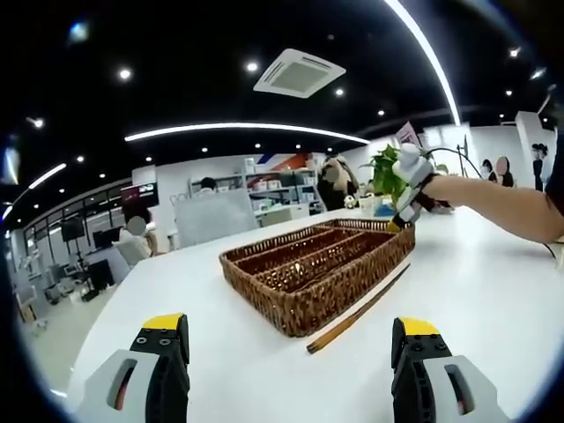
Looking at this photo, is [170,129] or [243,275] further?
[170,129]

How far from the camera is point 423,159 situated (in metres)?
0.263

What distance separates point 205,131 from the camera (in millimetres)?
3628

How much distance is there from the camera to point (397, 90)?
7.877ft

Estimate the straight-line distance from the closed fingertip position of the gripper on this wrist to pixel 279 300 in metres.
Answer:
0.041

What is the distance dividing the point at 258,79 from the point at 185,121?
1.689 m

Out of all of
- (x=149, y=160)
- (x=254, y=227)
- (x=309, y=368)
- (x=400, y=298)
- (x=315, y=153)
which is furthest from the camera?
(x=315, y=153)

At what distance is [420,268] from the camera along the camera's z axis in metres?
0.244

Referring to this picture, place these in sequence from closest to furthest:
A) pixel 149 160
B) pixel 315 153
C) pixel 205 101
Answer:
pixel 205 101
pixel 149 160
pixel 315 153

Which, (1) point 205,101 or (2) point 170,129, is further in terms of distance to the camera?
(2) point 170,129

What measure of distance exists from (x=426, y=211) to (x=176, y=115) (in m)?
3.720

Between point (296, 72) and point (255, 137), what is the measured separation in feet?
10.588

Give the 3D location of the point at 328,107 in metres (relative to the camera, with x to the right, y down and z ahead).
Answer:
(0.748, -2.561, 3.252)

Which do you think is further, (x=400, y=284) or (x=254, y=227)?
(x=254, y=227)

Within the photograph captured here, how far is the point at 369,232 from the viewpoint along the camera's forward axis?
35.2 cm

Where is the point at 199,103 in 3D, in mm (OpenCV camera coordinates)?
(-1556, -2099, 2299)

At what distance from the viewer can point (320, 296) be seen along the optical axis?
170mm

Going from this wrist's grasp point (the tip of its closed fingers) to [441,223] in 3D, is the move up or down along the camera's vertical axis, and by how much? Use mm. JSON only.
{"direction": "up", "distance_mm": 69}

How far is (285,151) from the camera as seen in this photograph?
5706 millimetres

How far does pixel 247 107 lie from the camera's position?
287.2 cm

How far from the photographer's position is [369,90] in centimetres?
255.0

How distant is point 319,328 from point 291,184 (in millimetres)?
4183

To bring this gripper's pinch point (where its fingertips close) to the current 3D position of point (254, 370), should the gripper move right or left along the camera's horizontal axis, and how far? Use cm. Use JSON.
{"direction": "left", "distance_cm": 3.1}

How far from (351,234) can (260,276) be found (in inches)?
9.48

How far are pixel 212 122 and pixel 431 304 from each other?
405.7cm

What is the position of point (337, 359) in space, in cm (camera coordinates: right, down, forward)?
(3.8, 11.1, 12.8)

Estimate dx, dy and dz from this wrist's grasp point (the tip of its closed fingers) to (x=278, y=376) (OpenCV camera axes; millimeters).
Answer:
(-9, 71, -7)
